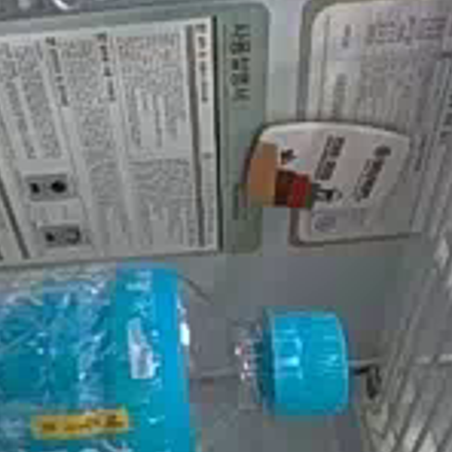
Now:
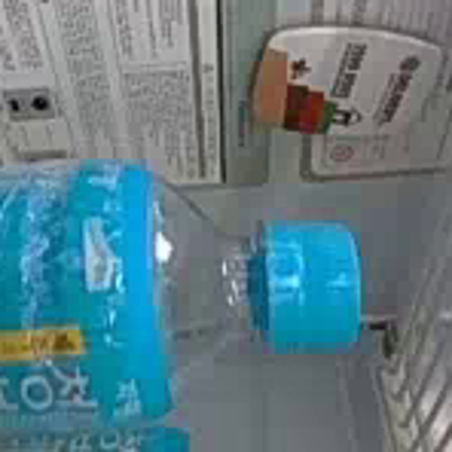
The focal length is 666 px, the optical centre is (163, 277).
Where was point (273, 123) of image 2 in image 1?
[264, 201]
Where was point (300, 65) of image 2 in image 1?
[288, 154]
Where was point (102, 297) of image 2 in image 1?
[144, 384]
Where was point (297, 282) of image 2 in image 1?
[297, 361]
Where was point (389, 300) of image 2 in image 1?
[371, 347]
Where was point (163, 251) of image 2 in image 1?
[185, 337]
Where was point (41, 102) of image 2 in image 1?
[59, 185]
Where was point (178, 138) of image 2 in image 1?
[180, 214]
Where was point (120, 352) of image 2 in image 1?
[159, 428]
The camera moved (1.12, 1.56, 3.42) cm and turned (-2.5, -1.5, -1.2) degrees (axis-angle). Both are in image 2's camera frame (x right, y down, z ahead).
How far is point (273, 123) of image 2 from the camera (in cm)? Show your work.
Same point in image 1: (264, 201)
Lens distortion: small
Without the rotation = (264, 201) rotated by (2.5, 1.5, 1.2) degrees = (284, 173)
Shift in y = 173 - 123 = 50 px
Pixels from centre = 173 - 277 = -104 px
Depth = (focal length × move down - pixels from centre × move ahead) / shift = (666 × 1.56 - (-104) × 3.42) / 50 = (1038.96 - (-355.68)) / 50 = 1394.64 / 50 = 27.9 cm
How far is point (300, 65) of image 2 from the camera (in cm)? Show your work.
Same point in image 1: (288, 154)
Lens distortion: small
Without the rotation = (288, 154) rotated by (2.5, 1.5, 1.2) degrees = (310, 126)
Shift in y = 126 - 65 = 61 px
Pixels from centre = 126 - 277 = -151 px
Depth = (focal length × move down - pixels from centre × move ahead) / shift = (666 × 1.56 - (-151) × 3.42) / 61 = (1038.96 - (-516.42)) / 61 = 1555.38 / 61 = 25.5 cm
